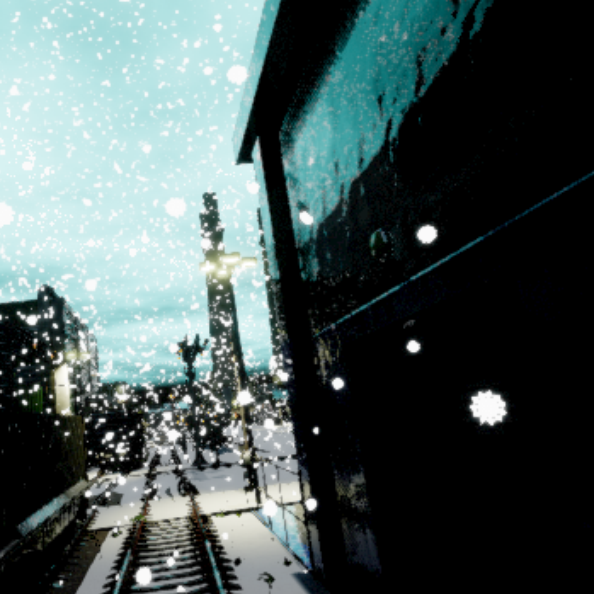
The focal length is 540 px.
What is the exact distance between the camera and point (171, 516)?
20.3 metres

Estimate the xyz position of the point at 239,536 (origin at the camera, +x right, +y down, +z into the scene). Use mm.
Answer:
(-1802, 7286, 16590)

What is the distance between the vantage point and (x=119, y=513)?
2216 cm

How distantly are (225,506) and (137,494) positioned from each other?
9.32 meters

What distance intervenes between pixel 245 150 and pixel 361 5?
6145mm

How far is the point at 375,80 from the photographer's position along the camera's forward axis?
789 cm

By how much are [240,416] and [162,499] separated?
527 centimetres

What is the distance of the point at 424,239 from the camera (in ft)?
17.1

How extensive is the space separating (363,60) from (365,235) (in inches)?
102

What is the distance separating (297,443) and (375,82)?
782 cm

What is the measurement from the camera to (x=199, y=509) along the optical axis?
21190 mm

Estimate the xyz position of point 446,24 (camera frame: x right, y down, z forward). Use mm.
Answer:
(1559, -2908, 6114)

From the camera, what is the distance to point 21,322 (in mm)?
43195

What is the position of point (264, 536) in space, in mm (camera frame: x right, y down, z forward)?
(-1012, 7106, 16310)

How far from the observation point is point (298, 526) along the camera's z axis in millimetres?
17129

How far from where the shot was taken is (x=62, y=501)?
49.8 feet

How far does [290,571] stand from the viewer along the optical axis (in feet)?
41.7
